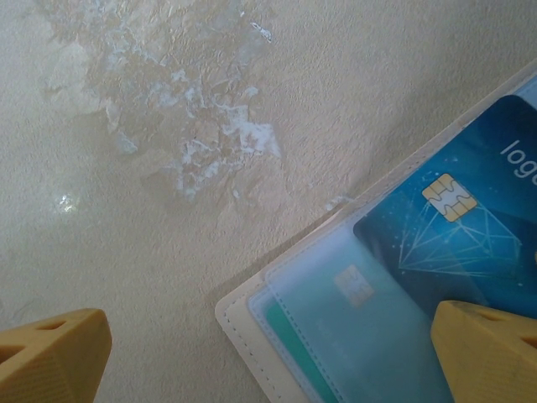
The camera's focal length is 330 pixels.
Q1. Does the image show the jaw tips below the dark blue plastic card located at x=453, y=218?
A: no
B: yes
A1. B

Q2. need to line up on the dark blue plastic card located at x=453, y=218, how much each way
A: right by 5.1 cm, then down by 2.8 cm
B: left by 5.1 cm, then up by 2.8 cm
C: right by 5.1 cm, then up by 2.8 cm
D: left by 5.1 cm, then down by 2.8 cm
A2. C

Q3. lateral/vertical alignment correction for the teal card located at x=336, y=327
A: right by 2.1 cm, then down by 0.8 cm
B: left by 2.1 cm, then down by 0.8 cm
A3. A

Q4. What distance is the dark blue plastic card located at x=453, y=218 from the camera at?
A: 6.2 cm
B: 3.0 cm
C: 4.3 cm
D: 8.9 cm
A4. D

